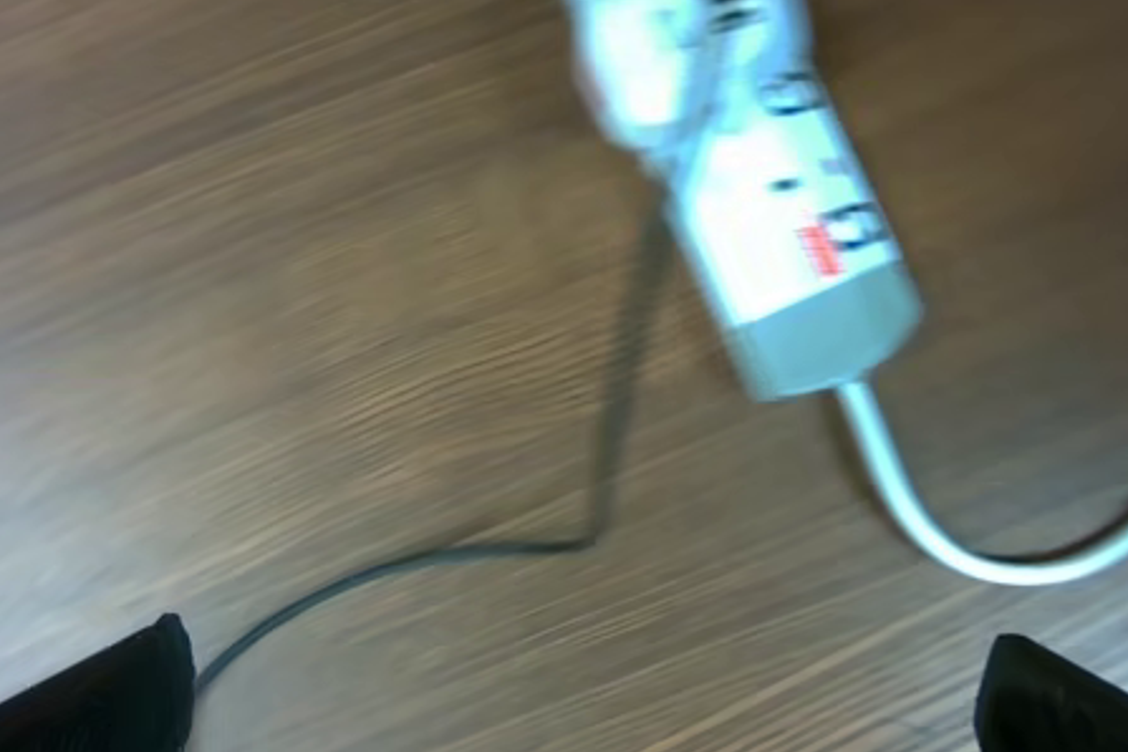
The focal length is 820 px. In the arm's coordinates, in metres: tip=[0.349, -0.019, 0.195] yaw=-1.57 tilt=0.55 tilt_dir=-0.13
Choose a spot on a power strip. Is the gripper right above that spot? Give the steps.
Power strip: at (760, 198)
Where the gripper would land: (543, 532)
Offset right in the image ≈ 0.074 m
Offset up in the image ≈ 0.118 m
Image right, in the arm's axes = (cos(yaw), sin(yaw)) = (cos(-1.57), sin(-1.57)) = (0.001, -1.000)
Image up, in the arm's axes = (-sin(yaw), cos(yaw)) = (1.000, 0.001)
Move = offset right × image right + offset up × image up = 0.074 × (0.001, -1.000) + 0.118 × (1.000, 0.001) = (0.118, -0.074) m
New position = tip + move = (0.349, -0.019) + (0.118, -0.074) = (0.467, -0.093) m
Length of the move = √(0.118² + (-0.074)²) = 0.139 m
Lined up (within 0.02 m)? 0.139 ≥ 0.02, so no
